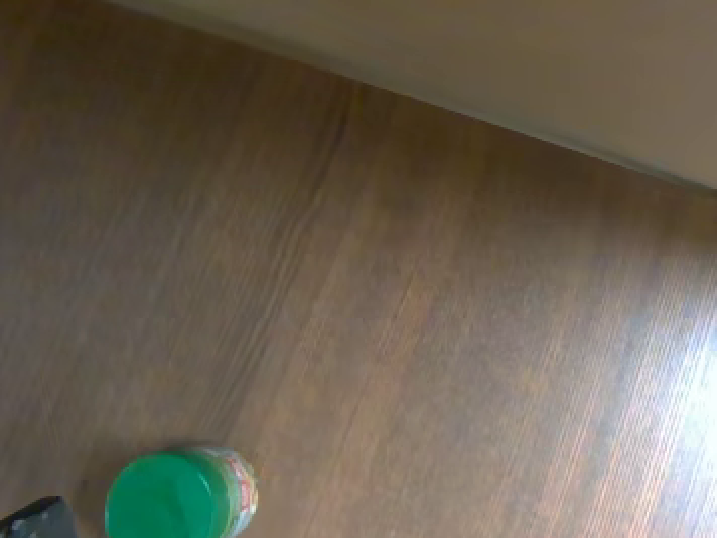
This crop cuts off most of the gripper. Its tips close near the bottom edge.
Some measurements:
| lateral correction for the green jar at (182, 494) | left |
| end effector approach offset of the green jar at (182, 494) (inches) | 8.6 |
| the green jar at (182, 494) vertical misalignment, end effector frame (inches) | 7.4 down |
